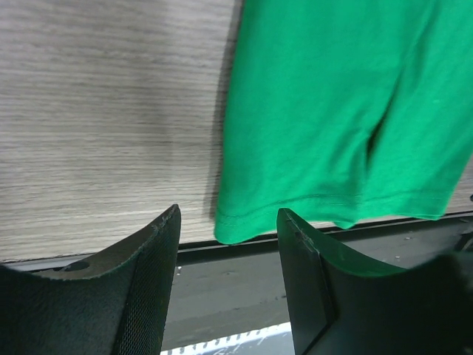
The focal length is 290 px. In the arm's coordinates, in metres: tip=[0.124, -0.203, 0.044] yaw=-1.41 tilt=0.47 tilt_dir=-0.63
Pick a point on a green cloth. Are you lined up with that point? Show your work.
Green cloth: pixel (349, 126)
Going straight down, the gripper lands at: (213, 183)
Error right in the image ≈ 0.088 m
Error up in the image ≈ 0.027 m
Image right, in the arm's axes = (cos(yaw), sin(yaw)) = (cos(-1.41), sin(-1.41)) = (0.160, -0.987)
Image up, in the arm's axes = (-sin(yaw), cos(yaw)) = (0.987, 0.160)
Move = error right × image right + error up × image up = 0.088 × (0.160, -0.987) + 0.027 × (0.987, 0.160) = (0.041, -0.083) m
Target = tip + move = (0.124, -0.203) + (0.041, -0.083) = (0.165, -0.286) m
Distance to move = √(0.041² + (-0.083)²) = 0.093 m
Lined up (within 0.02 m)? 0.093 ≥ 0.02, so no
